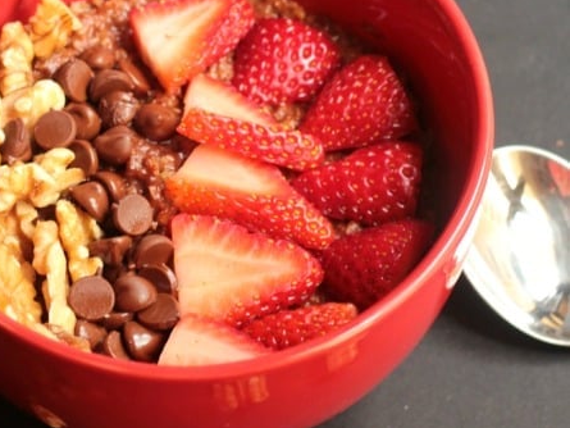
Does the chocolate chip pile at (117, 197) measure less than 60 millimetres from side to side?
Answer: Yep
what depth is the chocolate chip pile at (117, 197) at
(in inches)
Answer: I'd say 24.2 inches.
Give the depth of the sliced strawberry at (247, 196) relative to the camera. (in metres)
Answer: The depth is 0.604 metres.
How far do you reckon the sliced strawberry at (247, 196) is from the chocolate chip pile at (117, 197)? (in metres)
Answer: Just about 0.032 metres.
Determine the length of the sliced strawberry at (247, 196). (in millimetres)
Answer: It measures roughly 39 millimetres.
